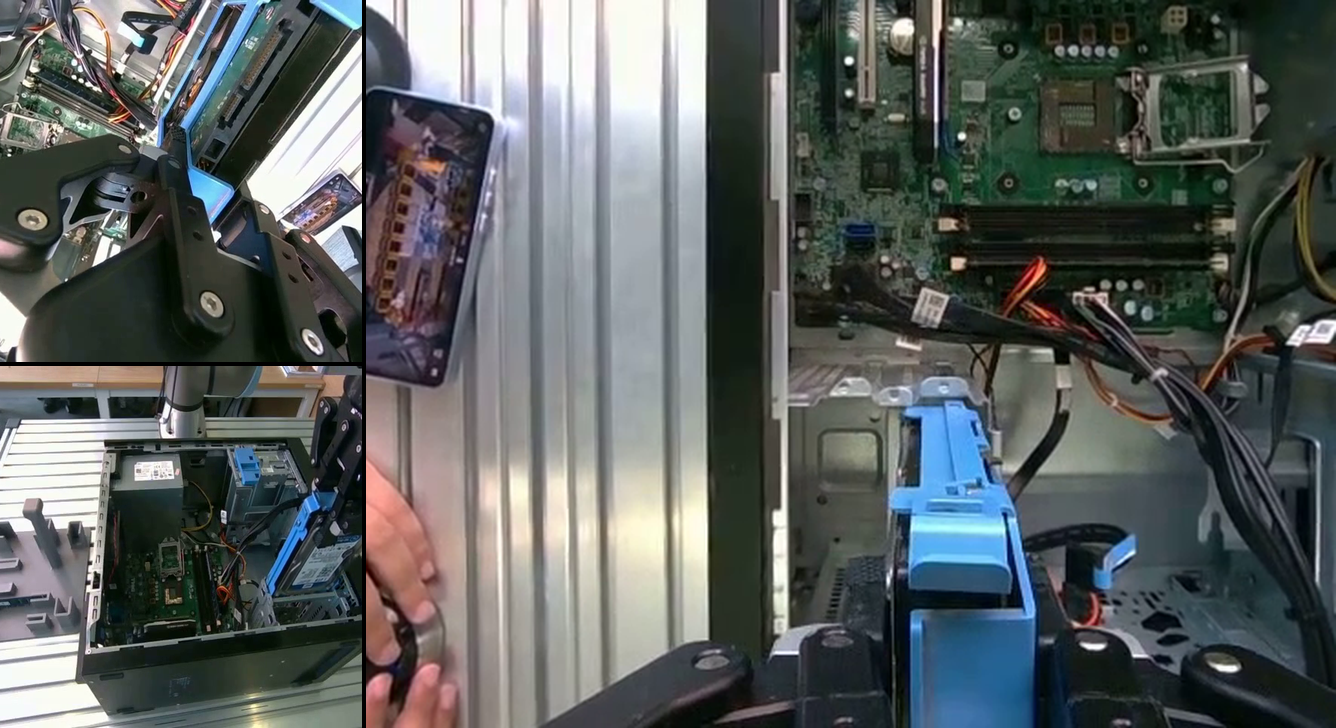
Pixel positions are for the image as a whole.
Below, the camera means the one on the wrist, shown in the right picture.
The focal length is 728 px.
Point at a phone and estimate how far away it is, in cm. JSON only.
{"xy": [404, 235], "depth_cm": 41.0}
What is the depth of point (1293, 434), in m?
0.341
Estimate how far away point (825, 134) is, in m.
0.401
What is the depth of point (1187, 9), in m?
0.400
